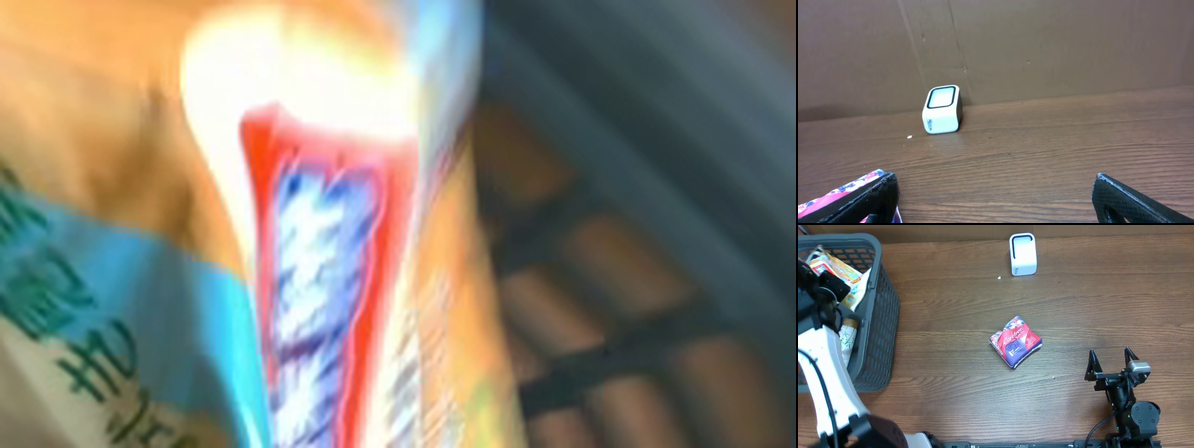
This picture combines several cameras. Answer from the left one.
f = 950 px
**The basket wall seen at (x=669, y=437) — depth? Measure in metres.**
0.220

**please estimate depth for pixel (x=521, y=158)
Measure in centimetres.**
21.7

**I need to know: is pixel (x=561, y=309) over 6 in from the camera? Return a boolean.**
true

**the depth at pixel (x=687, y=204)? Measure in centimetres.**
20.2

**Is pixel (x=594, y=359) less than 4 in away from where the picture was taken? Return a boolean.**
false

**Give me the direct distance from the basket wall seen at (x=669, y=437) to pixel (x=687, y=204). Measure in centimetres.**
5.4

